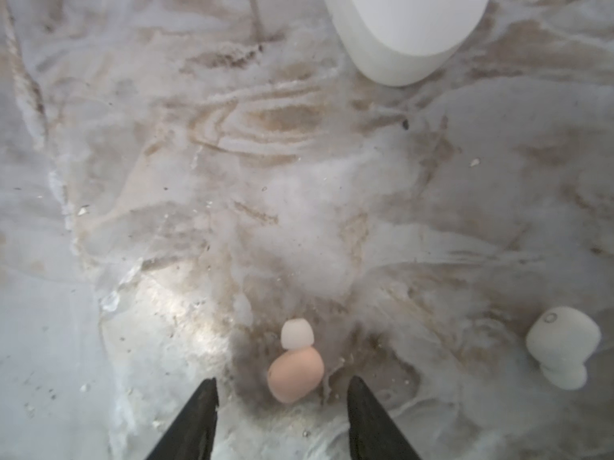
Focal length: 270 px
Operator: Report the distance the white case at pixel [403, 38] lies ahead of the fingertips along the gripper's heading. Reply in plain English.
Robot: The gripper's remaining advance to be level with the white case at pixel [403, 38] is 0.034 m.
Operator: Figure out the distance from the fingertips to the loose pink earbud at pixel [296, 371]. Reply in plain English.
Robot: Measured at the fingertips, my distance to the loose pink earbud at pixel [296, 371] is 0.009 m.
Operator: Sideways move to line up with the white case at pixel [403, 38], please. Reply in plain English.
Robot: With respect to the gripper tips, the lateral displacement of the white case at pixel [403, 38] is 0.037 m right.
Operator: How far off are the gripper fingertips from the white earbud at pixel [562, 342]? Reply in plain English.
Robot: The separation between the fingertips and the white earbud at pixel [562, 342] measures 0.098 m.
